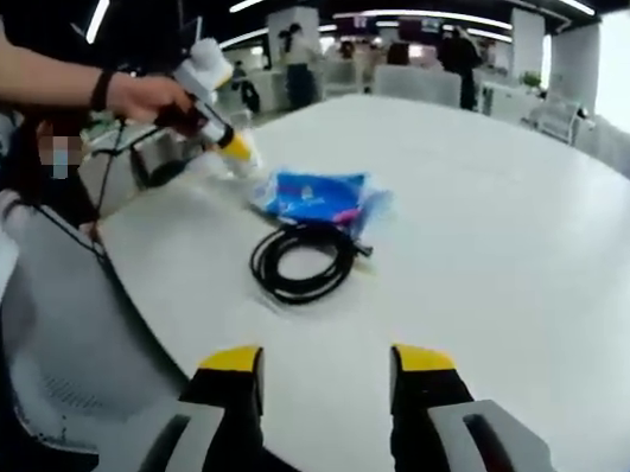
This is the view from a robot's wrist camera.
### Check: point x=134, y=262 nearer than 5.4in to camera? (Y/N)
N.

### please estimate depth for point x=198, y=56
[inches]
Depth: 9.5in.

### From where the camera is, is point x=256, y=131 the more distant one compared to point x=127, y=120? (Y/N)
Y.

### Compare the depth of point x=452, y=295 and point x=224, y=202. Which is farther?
Point x=224, y=202.

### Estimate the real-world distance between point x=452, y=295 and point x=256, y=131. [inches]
About 27.8in apart.

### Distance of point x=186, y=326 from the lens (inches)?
The camera is 9.1in from point x=186, y=326.

